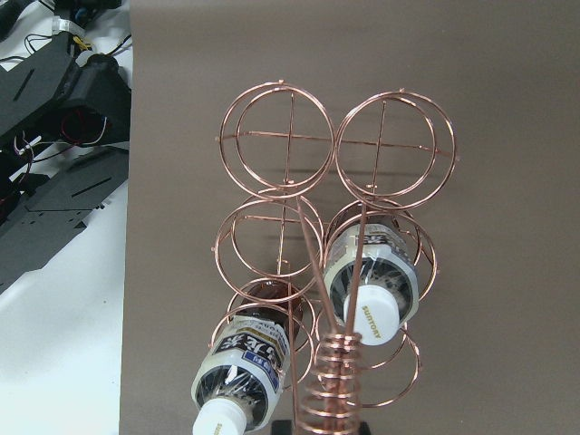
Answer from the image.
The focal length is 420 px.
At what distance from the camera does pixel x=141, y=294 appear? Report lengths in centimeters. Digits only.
49.8
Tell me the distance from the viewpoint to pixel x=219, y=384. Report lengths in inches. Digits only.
11.2
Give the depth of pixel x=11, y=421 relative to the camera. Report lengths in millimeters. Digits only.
625
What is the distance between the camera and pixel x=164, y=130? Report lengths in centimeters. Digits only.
48.7
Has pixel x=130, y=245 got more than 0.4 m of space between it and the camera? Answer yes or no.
yes
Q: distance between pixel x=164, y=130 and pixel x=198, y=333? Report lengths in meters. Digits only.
0.239
